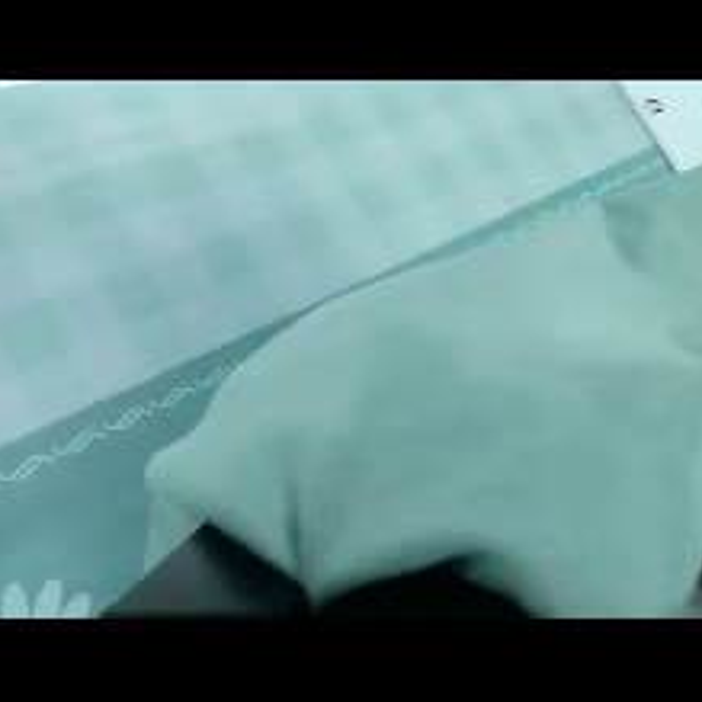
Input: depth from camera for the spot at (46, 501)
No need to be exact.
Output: 45 cm.
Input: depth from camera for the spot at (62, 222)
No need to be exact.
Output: 53 cm.
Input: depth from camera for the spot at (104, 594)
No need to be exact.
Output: 45 cm.
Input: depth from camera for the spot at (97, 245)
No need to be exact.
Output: 54 cm.
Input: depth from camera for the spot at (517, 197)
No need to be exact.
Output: 75 cm.
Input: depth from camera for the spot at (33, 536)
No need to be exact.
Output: 44 cm.
